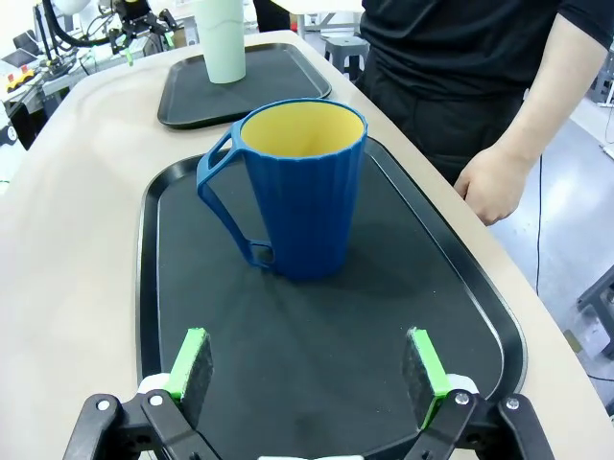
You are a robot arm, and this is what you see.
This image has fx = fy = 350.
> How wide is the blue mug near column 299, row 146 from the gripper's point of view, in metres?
0.103 metres.
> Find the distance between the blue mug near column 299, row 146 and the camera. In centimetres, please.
24.8 centimetres.
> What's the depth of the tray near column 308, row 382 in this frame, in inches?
8.4 inches.
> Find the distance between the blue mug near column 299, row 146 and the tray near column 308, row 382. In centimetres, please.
16.6 centimetres.
